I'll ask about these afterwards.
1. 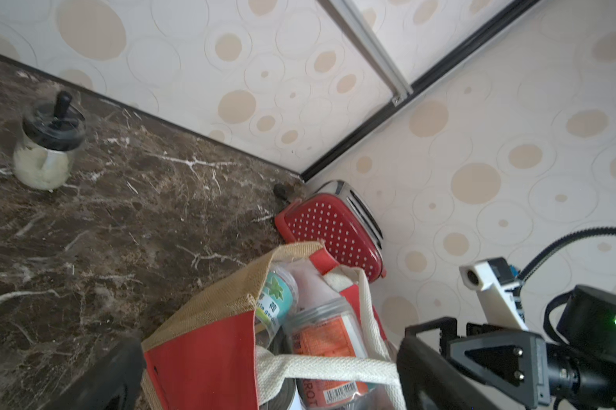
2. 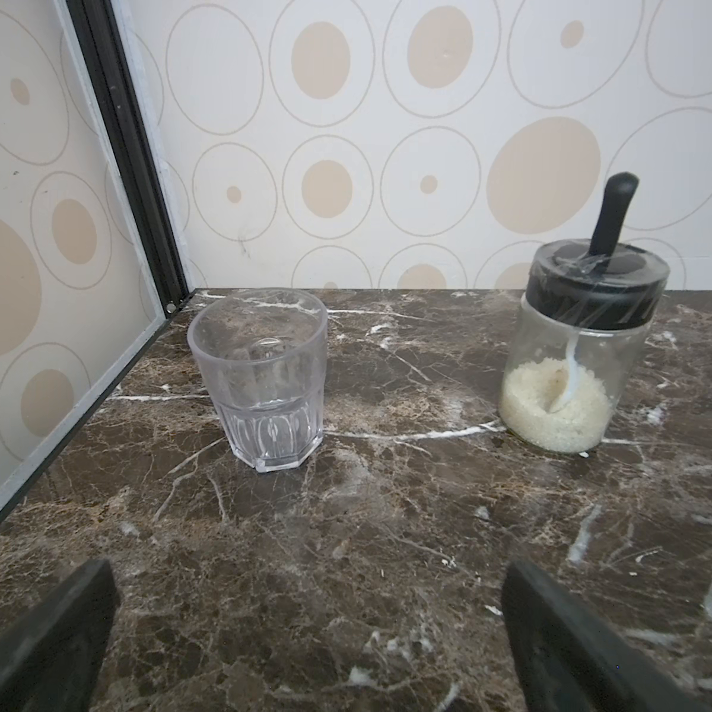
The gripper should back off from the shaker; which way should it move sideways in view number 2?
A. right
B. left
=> B
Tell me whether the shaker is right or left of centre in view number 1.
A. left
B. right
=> A
